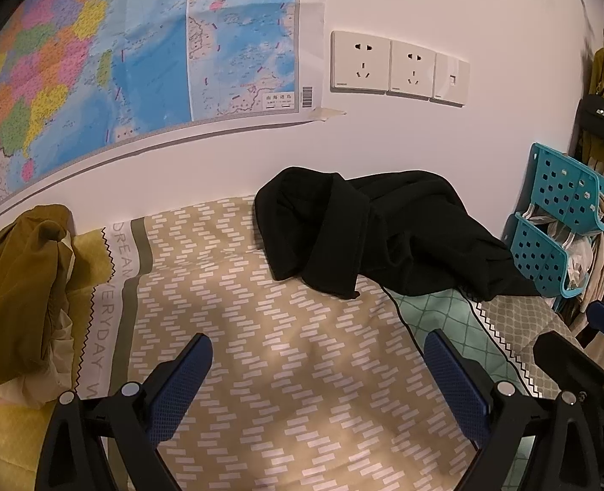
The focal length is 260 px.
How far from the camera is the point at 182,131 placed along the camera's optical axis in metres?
0.290

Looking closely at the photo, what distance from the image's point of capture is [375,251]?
262mm

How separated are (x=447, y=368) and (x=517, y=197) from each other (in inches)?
30.07

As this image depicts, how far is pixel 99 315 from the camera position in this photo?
24.5 cm

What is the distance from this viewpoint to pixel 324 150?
0.364m

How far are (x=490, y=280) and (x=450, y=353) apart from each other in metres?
0.256

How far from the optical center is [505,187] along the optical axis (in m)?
0.520

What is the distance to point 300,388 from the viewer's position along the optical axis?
190 millimetres

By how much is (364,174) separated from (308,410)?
0.348 metres

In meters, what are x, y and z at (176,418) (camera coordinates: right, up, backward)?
(-0.043, -0.057, -0.067)

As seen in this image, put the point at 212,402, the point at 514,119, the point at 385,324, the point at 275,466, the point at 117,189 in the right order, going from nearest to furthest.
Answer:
the point at 275,466
the point at 212,402
the point at 385,324
the point at 117,189
the point at 514,119

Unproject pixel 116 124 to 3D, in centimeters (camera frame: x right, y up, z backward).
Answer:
(-24.3, 16.0, -25.2)

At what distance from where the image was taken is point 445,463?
0.400ft

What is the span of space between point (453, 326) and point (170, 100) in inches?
16.16

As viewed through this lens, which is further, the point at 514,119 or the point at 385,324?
the point at 514,119

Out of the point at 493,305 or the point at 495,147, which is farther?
the point at 495,147

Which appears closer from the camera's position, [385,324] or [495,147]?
[385,324]

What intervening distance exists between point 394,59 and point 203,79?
0.266 m

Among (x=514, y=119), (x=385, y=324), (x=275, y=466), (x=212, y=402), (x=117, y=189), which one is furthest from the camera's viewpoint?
(x=514, y=119)

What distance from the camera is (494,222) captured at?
0.582 meters

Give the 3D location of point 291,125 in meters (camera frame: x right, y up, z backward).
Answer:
(-0.015, 0.162, -0.330)

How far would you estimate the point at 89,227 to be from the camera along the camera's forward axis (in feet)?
1.019

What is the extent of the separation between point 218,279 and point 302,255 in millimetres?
100
